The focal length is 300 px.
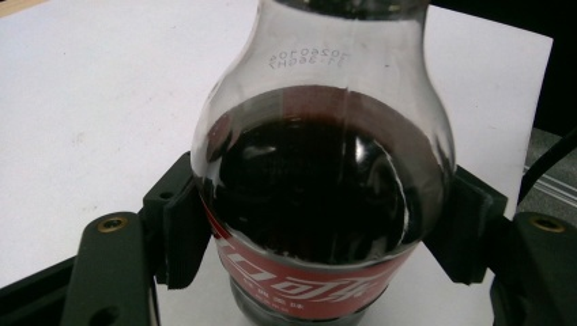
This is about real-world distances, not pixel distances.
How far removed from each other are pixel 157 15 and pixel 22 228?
9.99 inches

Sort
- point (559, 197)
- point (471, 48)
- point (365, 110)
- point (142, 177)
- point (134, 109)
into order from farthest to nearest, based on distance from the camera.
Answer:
point (559, 197) → point (471, 48) → point (134, 109) → point (142, 177) → point (365, 110)

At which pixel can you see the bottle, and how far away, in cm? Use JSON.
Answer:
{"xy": [320, 184], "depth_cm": 6.6}

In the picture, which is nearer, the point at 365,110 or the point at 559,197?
the point at 365,110

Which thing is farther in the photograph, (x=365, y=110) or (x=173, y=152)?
(x=173, y=152)

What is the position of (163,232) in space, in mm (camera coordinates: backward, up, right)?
(-74, -18, -31)

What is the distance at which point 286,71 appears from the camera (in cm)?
6.7

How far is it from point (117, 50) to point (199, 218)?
0.265 metres

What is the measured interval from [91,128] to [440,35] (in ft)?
1.125

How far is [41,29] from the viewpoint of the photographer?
29.6cm

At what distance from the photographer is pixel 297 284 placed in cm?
7.3

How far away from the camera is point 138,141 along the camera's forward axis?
0.210 meters

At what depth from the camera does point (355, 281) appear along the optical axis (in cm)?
7.3

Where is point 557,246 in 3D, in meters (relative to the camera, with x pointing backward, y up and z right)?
(-0.061, -0.017, 0.056)

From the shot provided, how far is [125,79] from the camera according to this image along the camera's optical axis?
0.828 feet

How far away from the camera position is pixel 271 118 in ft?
0.226

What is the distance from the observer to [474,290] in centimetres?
15.5

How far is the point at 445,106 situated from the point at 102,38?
328 mm
